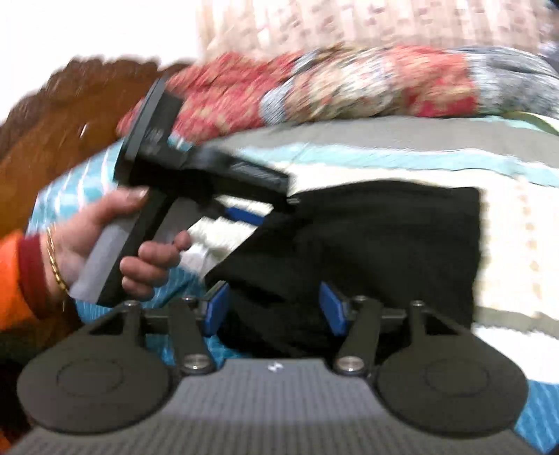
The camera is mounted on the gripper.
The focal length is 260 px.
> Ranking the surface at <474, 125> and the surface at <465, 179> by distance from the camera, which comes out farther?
the surface at <474, 125>
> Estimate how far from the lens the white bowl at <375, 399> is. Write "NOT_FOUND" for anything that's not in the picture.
NOT_FOUND
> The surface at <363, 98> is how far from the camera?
60.4 centimeters
